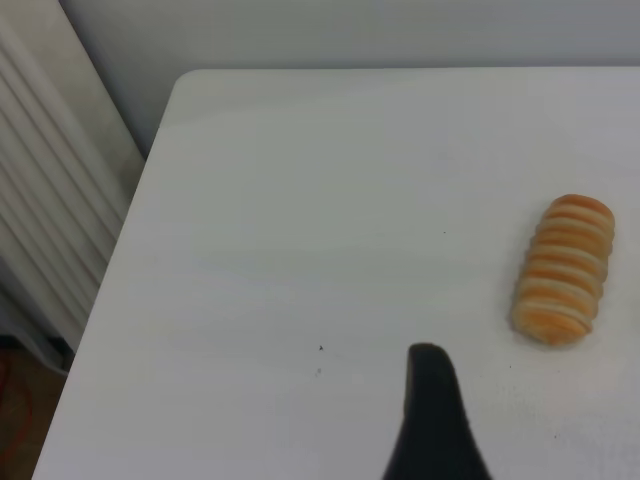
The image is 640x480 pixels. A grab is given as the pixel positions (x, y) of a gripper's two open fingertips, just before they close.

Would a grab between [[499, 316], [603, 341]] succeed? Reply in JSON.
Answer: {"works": false, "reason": "off_balance"}

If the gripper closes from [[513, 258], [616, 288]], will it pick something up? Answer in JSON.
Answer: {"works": true}

